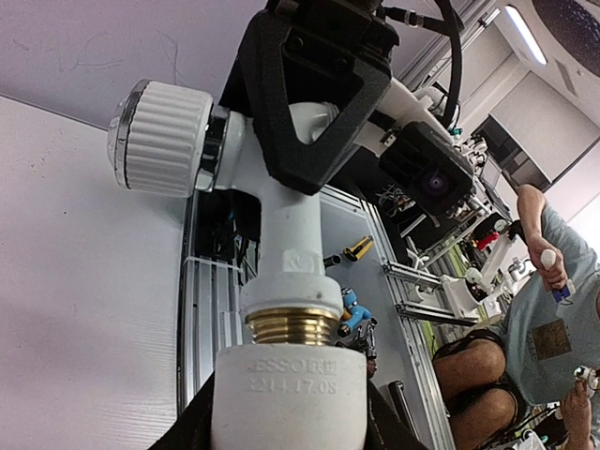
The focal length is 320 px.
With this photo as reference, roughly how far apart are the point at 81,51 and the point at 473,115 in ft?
19.348

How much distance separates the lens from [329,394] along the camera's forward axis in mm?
60

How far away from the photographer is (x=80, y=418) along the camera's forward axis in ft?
0.870

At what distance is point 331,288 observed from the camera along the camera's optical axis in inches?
2.92

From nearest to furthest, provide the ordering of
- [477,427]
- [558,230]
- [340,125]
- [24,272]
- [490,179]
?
1. [340,125]
2. [24,272]
3. [477,427]
4. [558,230]
5. [490,179]

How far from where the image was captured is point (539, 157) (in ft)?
12.955

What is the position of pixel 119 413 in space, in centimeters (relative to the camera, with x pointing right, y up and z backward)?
(-20.8, -23.5, -29.8)

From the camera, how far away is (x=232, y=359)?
0.217ft

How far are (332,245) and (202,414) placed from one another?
2.241 ft

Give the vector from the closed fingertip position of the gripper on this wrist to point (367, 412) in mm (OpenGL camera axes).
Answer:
(20, 0, 21)

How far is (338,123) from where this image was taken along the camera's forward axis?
3.96 inches

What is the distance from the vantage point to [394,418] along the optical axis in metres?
0.066

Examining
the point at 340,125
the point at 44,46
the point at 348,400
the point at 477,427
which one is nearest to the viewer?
the point at 348,400

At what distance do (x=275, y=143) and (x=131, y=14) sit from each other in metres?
0.559

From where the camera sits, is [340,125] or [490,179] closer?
[340,125]

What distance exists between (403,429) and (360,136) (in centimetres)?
14.7

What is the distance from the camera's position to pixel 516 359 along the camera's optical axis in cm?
72.8

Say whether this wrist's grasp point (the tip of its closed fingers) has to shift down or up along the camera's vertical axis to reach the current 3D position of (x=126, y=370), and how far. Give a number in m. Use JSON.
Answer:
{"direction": "down", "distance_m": 0.141}

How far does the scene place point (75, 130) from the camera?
512 millimetres

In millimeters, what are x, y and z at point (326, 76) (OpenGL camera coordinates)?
(14, 57, -118)

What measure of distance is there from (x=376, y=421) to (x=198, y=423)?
0.154 ft

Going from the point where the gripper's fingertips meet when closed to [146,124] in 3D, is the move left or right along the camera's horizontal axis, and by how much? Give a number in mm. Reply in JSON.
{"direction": "left", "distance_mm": 43}

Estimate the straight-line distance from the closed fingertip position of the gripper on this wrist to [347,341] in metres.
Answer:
0.508

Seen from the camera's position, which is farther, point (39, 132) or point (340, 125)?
point (39, 132)

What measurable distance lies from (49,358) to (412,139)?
1.419 ft

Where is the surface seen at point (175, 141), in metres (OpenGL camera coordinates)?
(-0.034, 0.023, -0.086)
